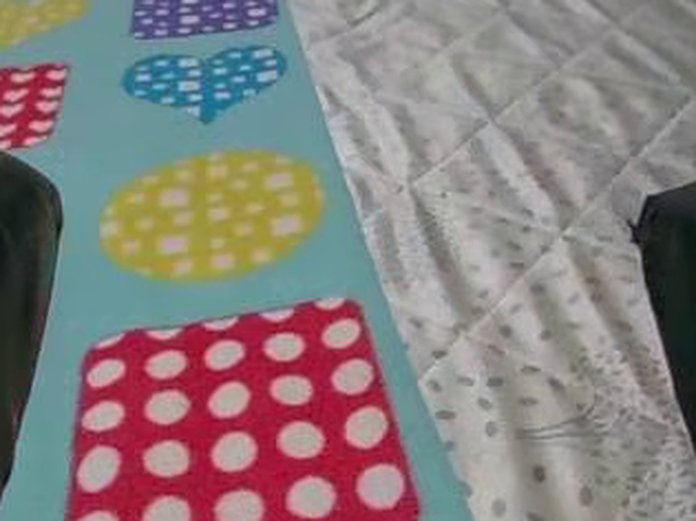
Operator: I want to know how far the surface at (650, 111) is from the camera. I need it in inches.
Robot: Roughly 23.6 in.
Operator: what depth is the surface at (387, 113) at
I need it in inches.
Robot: I'd say 24.2 in.
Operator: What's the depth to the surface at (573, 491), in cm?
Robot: I'd say 36.2 cm.
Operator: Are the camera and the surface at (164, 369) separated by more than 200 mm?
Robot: Yes
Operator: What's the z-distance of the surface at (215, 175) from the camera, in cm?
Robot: I'd say 55.7 cm.
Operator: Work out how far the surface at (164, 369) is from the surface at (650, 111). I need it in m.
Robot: Close to 0.368 m.
